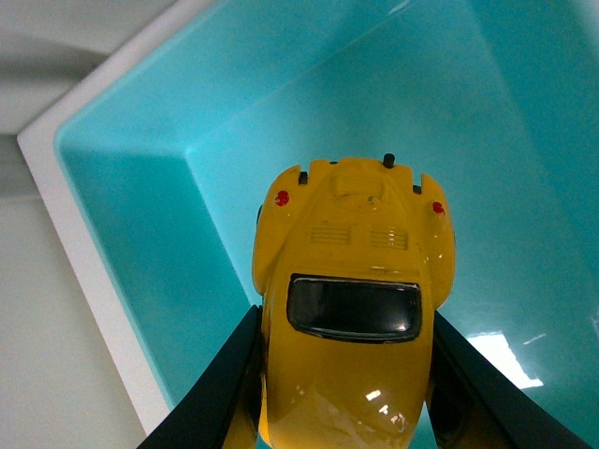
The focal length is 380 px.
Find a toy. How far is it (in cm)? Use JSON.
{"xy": [351, 309], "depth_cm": 7.2}
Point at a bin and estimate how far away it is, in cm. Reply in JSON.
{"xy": [122, 234], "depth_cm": 23.2}
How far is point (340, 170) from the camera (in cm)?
8.3
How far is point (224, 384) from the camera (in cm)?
6.6
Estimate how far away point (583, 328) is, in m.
0.22
